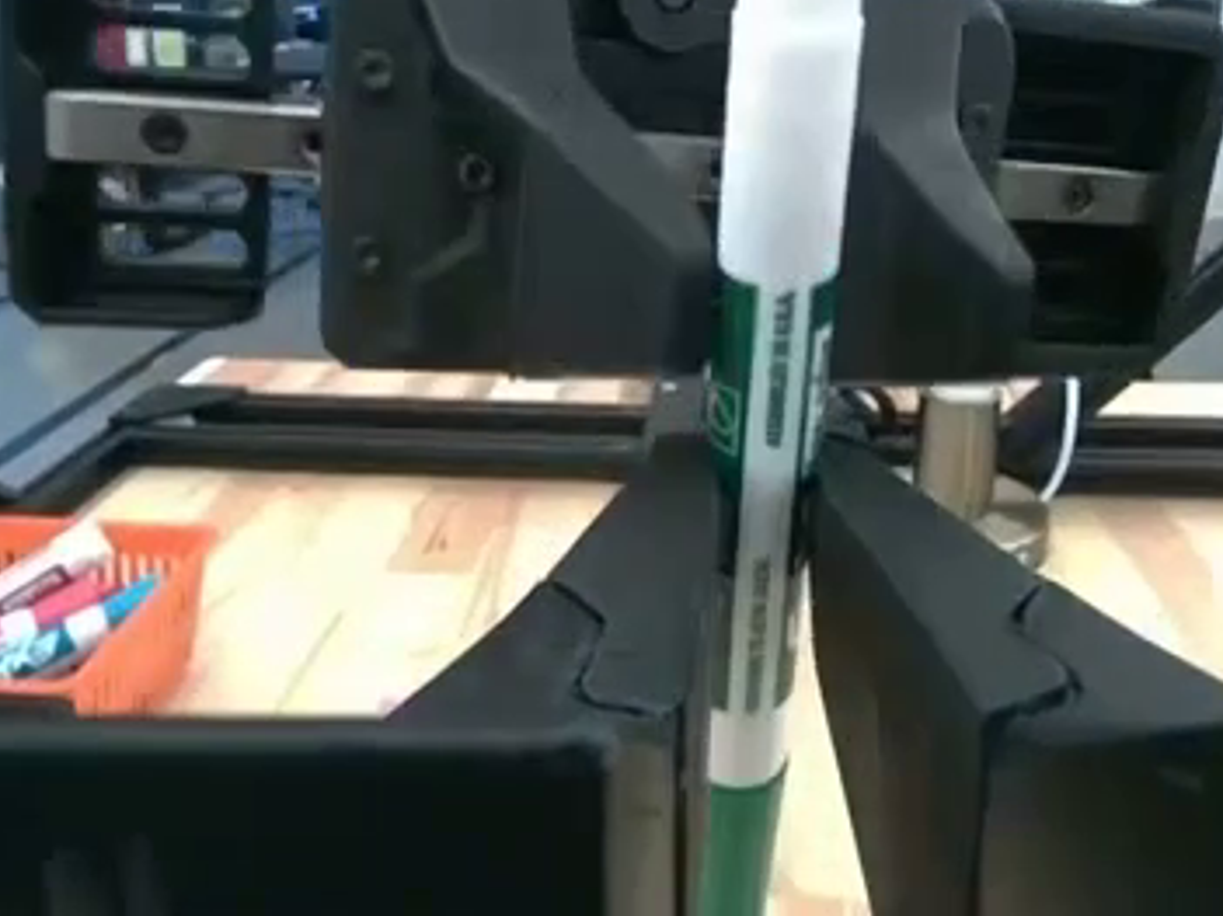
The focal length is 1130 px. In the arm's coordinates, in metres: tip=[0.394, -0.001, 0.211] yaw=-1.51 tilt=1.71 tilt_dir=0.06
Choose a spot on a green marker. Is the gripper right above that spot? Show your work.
Green marker: pixel (799, 12)
Spot straight below the gripper: below the image
Gap right in the image ~ 0.002 m
Gap up in the image ~ -0.010 m, ignoring height (the point only appears above the landing spot because of the viewpoint)
Image right, in the arm's axes = (cos(yaw), sin(yaw)) = (cos(-1.51), sin(-1.51)) = (0.061, -0.998)
Image up, in the arm's axes = (-sin(yaw), cos(yaw)) = (0.998, 0.061)
Move = gap right * image right + gap up * image up = 0.002 * (0.061, -0.998) + (-0.010) * (0.998, 0.061) = (-0.010, -0.003) m
Goal = tip + move = (0.394, -0.001) + (-0.010, -0.003) = (0.384, -0.004) m
Length of the move = sqrt((-0.010)**2 + (-0.003)**2) = 0.010 m
Lined up (within 0.02 m)? 0.010 < 0.02, so yes
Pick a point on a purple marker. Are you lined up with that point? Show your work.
Purple marker: pixel (40, 656)
Spot straight below the gripper: below the image
Gap right in the image ~ -0.244 m
Gap up in the image ~ 0.268 m
Image right, in the arm's axes = (cos(yaw), sin(yaw)) = (cos(-1.51), sin(-1.51)) = (0.061, -0.998)
Image up, in the arm's axes = (-sin(yaw), cos(yaw)) = (0.998, 0.061)
Move = gap right * image right + gap up * image up = -0.244 * (0.061, -0.998) + 0.268 * (0.998, 0.061) = (0.253, 0.260) m
Goal = tip + move = (0.394, -0.001) + (0.253, 0.260) = (0.647, 0.259) m
Length of the move = sqrt(0.253**2 + 0.260**2) = 0.363 m
Lined up (within 0.02 m)? 0.363 >= 0.02, so no
